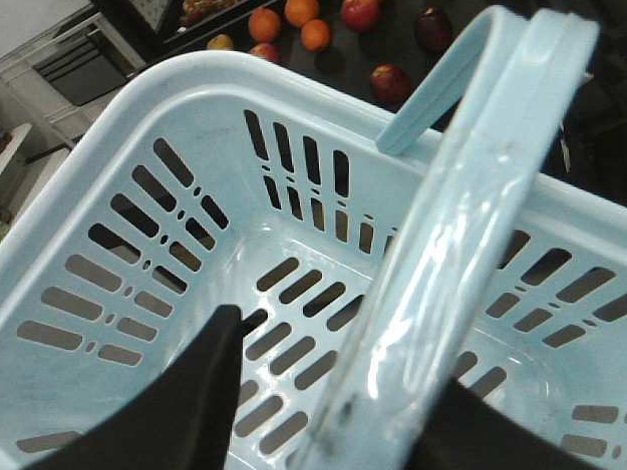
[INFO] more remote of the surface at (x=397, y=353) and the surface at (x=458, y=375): the surface at (x=458, y=375)
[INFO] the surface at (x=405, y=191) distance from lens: 8.9 inches
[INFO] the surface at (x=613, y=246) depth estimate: 7.8 inches
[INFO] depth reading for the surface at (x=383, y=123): 7.8 inches
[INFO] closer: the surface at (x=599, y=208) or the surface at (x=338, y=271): the surface at (x=599, y=208)
